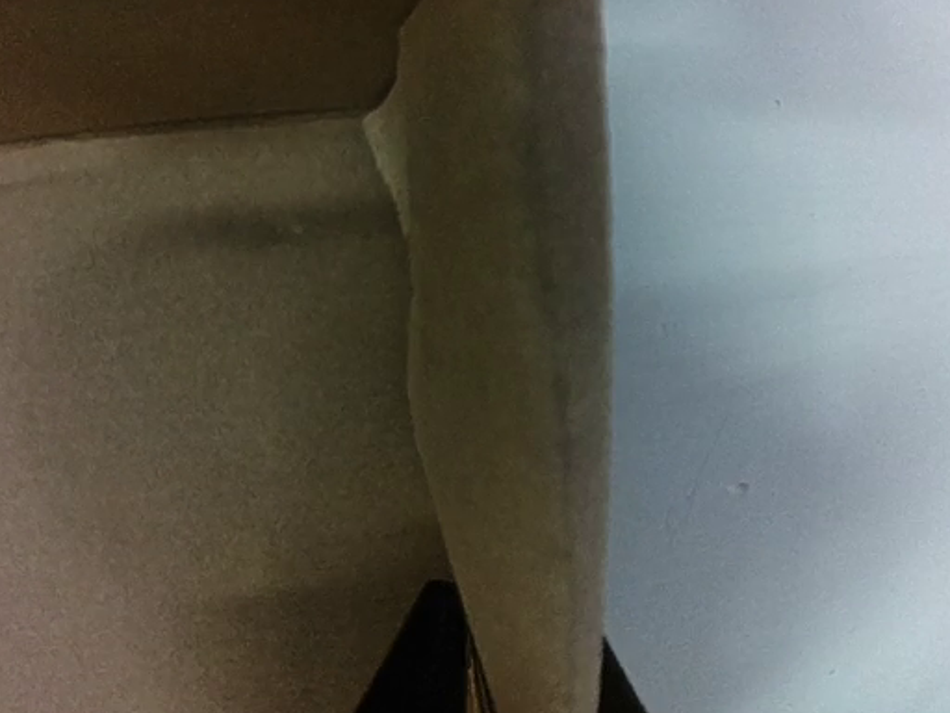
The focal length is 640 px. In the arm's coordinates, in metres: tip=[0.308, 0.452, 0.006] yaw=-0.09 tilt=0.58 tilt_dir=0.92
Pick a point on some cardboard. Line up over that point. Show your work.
Cardboard: at (114, 28)
Where the gripper would land: (483, 583)
Offset right in the image ≈ -0.051 m
Offset up in the image ≈ 0.080 m
Image right, in the arm's axes = (cos(yaw), sin(yaw)) = (cos(-0.09), sin(-0.09)) = (0.996, -0.090)
Image up, in the arm's axes = (-sin(yaw), cos(yaw)) = (0.090, 0.996)
Move = offset right * image right + offset up * image up = -0.051 * (0.996, -0.090) + 0.080 * (0.090, 0.996) = (-0.044, 0.084) m
Goal = tip + move = (0.308, 0.452) + (-0.044, 0.084) = (0.264, 0.536) m
Distance to move = sqrt((-0.044)^2 + 0.084^2) = 0.095 m
Lined up before the move (within 0.02 m)? 0.095 >= 0.02, so no
